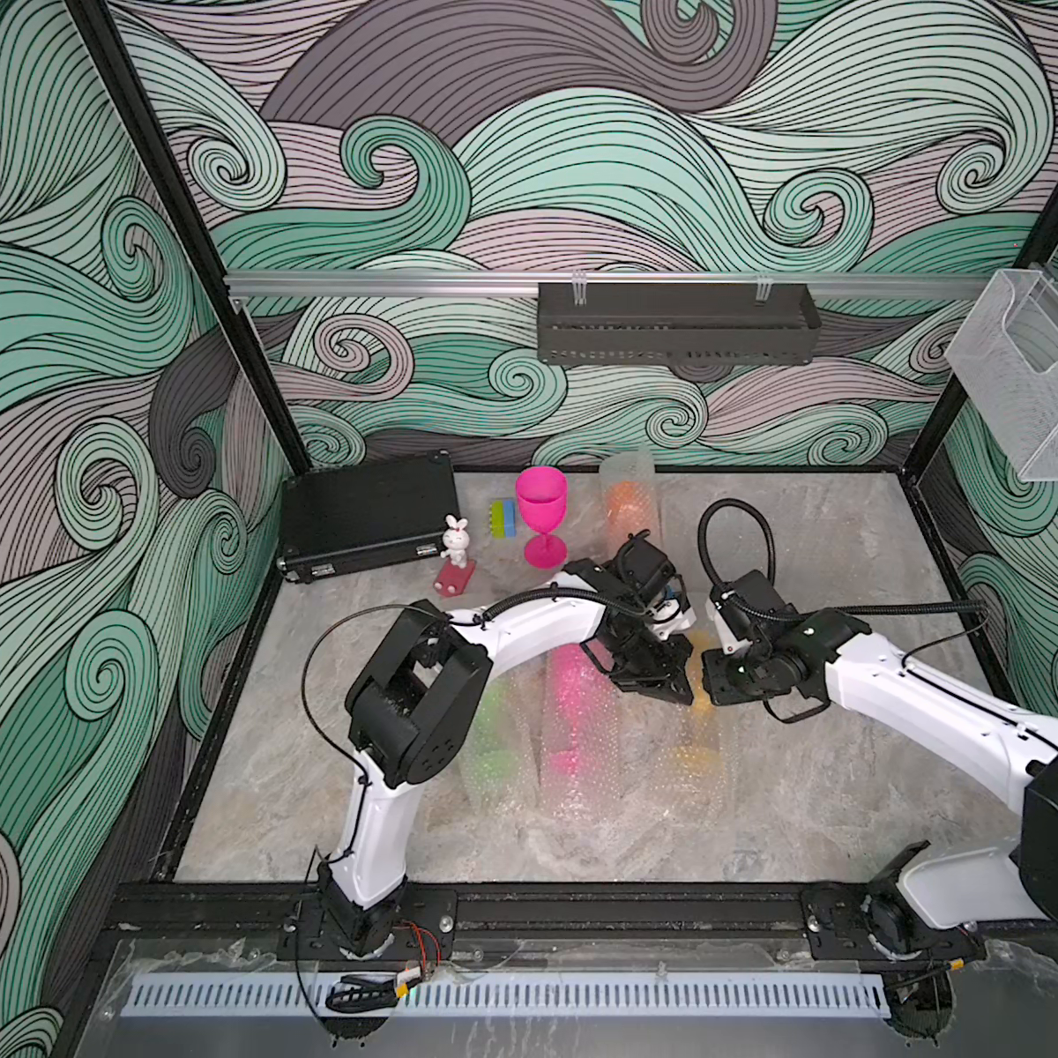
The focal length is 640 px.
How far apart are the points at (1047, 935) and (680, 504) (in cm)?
76.2
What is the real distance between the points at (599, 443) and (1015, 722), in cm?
85.8
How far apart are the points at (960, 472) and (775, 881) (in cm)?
77.2
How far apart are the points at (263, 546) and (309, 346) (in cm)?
35.8
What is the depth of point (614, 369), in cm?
109.6
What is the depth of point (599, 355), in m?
1.050
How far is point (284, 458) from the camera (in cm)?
121.3
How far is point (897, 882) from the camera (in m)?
0.642
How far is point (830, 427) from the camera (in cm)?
121.2
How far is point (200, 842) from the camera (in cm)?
81.4
